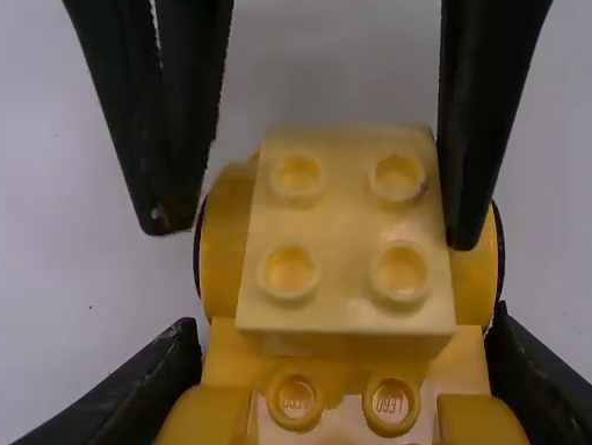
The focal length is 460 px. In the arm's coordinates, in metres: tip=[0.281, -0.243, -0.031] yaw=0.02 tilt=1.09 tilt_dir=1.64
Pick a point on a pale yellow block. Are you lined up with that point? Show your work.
Pale yellow block: pixel (345, 289)
Going straight down, the gripper lands at: (333, 345)
Offset right in the image ≈ 0.005 m
Offset up in the image ≈ -0.001 m
Image right, in the arm's axes = (cos(yaw), sin(yaw)) = (cos(0.02), sin(0.02)) = (1.000, 0.020)
Image up, in the arm's axes = (-sin(yaw), cos(yaw)) = (-0.020, 1.000)
Move = offset right · image right + offset up · image up = 0.005 · (1.000, 0.020) + (-0.001) · (-0.020, 1.000) = (0.005, -0.001) m
Goal = tip + move = (0.281, -0.243) + (0.005, -0.001) = (0.286, -0.244) m
Distance to move = √(0.005² + (-0.001)²) = 0.005 m
Lined up (within 0.02 m)? 0.005 < 0.02, so yes
